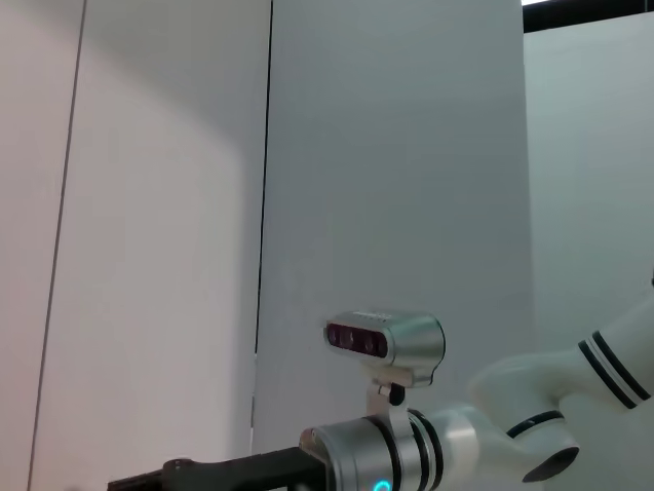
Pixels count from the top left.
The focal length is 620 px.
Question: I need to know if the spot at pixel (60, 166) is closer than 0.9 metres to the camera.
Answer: yes

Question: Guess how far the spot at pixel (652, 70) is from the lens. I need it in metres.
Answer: 2.27 metres

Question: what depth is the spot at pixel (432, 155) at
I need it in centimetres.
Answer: 91 centimetres

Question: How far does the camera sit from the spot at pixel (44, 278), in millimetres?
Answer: 576 millimetres

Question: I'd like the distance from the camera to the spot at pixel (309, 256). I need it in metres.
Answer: 0.95 metres

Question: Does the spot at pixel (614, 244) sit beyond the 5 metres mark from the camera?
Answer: no

